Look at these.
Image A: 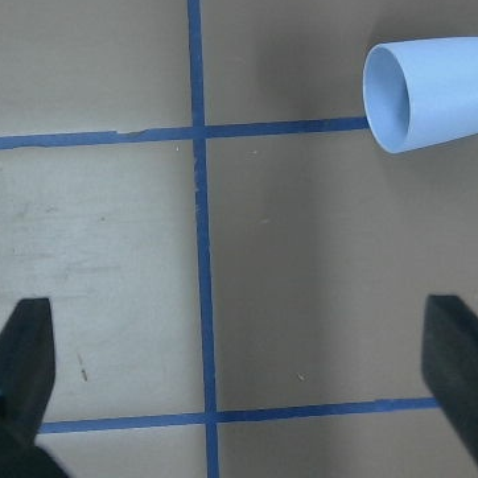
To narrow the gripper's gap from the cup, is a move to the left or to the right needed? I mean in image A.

Right

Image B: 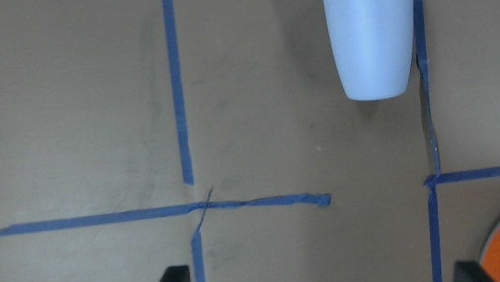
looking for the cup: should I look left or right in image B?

Right

